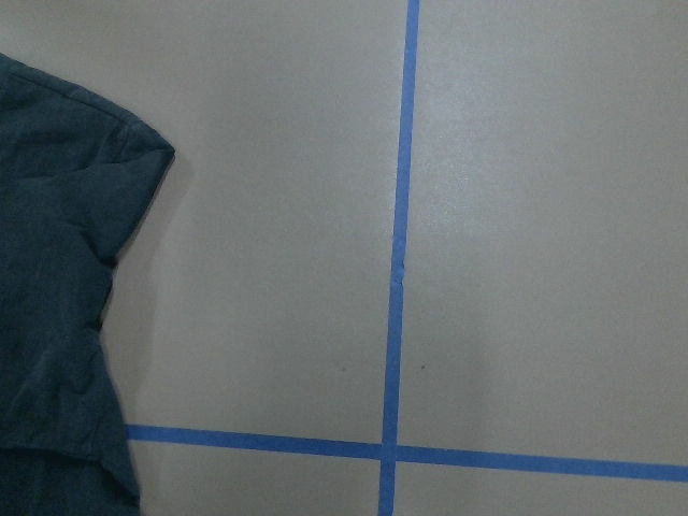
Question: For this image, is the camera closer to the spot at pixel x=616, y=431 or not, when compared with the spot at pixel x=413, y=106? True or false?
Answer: true

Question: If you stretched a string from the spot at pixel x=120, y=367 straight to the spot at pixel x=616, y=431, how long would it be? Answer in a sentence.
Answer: As the crow flies, the spot at pixel x=120, y=367 to the spot at pixel x=616, y=431 is 13.5 in.

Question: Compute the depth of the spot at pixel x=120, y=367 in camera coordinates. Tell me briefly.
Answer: The depth of the spot at pixel x=120, y=367 is 13.9 in.

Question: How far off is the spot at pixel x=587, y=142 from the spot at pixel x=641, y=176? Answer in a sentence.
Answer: The distance from the spot at pixel x=641, y=176 to the spot at pixel x=587, y=142 is 1.9 in.

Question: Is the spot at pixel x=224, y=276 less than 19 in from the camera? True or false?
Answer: true

